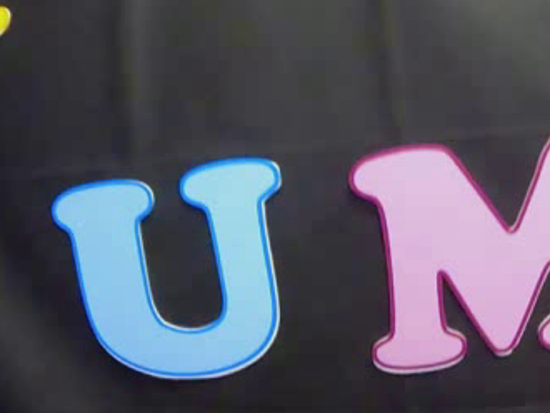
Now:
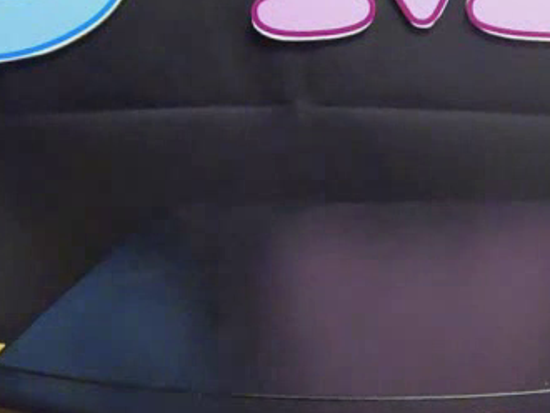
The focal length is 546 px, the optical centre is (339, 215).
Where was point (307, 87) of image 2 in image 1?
[416, 397]
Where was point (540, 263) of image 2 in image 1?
out of view
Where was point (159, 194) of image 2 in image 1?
out of view
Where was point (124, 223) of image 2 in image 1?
out of view
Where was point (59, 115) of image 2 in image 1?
out of view
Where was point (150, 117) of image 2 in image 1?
out of view
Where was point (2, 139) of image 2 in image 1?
out of view
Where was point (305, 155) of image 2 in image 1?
out of view
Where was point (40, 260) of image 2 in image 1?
out of view
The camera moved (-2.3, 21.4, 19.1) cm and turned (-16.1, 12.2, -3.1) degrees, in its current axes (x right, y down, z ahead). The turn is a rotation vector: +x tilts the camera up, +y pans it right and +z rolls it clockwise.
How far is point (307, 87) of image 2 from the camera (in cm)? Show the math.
Same point in image 1: (416, 397)
Lens distortion: too large to triangulate
Depth by eye ~ 48.9 cm
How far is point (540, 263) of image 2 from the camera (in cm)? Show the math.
Same point in image 1: out of view, so can't triangulate
Depth by eye ~ 25.8 cm
